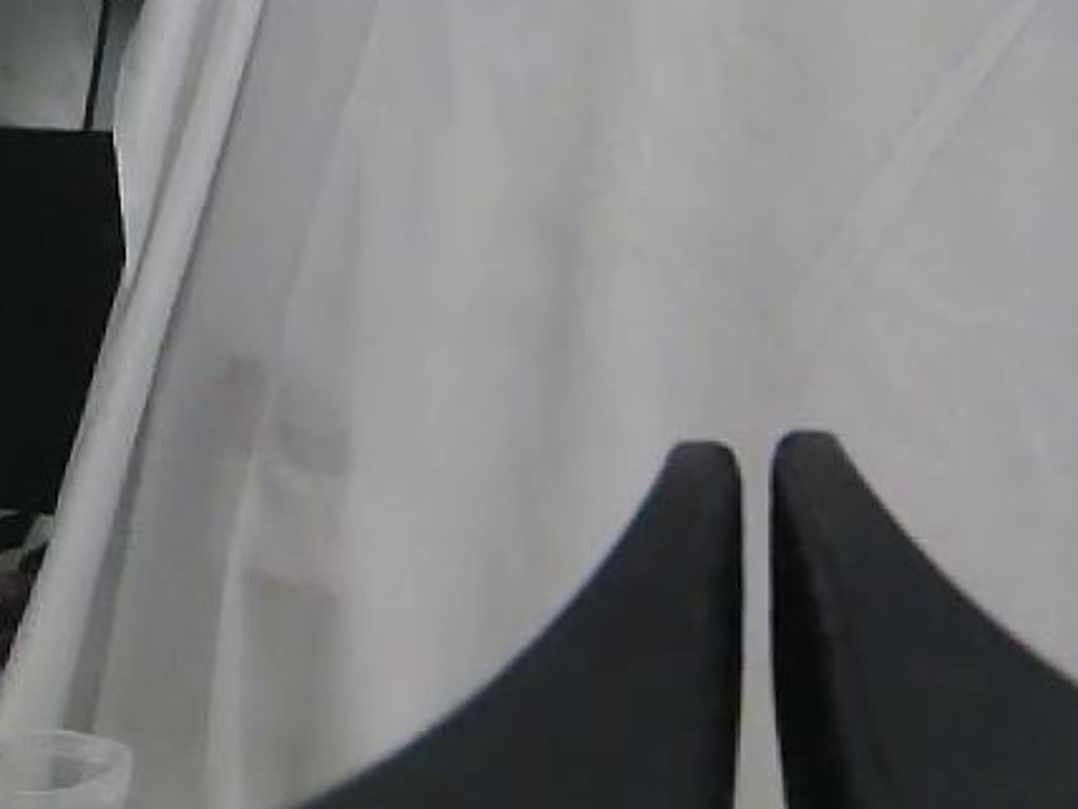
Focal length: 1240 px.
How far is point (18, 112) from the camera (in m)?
4.84
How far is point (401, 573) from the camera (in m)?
0.81
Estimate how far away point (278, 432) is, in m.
0.85
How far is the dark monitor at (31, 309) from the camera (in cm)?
125.6
